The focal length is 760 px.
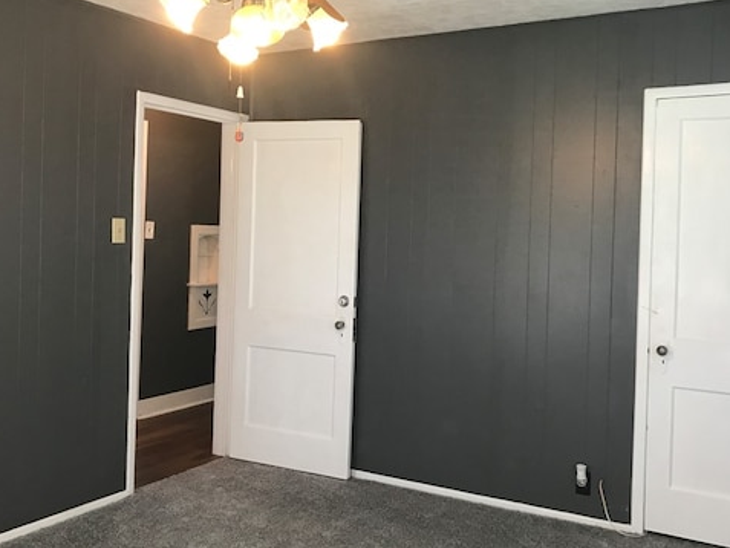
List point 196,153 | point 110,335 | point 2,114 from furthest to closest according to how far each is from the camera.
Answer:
1. point 196,153
2. point 110,335
3. point 2,114

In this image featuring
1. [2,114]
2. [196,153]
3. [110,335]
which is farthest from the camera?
[196,153]

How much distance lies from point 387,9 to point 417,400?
2.02 meters

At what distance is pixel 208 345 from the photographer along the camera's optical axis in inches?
235

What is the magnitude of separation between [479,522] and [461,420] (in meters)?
0.53

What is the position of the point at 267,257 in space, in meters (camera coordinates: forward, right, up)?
(4.40, -0.57, 0.09)

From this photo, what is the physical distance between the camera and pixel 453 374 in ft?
13.2

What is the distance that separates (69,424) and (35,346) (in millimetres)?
444

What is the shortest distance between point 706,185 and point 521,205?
2.78ft

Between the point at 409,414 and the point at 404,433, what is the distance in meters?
0.11

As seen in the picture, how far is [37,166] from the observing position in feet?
11.0

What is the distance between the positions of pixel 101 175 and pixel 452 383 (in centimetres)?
205

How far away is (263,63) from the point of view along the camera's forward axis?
14.8ft

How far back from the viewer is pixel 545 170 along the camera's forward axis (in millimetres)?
3743

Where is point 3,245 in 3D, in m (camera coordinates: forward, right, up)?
(3.23, -1.53, 0.12)

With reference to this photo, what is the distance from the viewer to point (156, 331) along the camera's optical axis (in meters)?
5.53

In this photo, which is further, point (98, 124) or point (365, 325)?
point (365, 325)

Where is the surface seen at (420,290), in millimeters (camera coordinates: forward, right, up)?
(4103, 295, -85)

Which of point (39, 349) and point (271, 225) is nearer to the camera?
point (39, 349)

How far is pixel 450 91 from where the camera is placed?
13.0 ft

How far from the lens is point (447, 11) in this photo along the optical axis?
11.6 ft

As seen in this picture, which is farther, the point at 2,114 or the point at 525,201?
the point at 525,201

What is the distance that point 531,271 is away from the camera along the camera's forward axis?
380cm
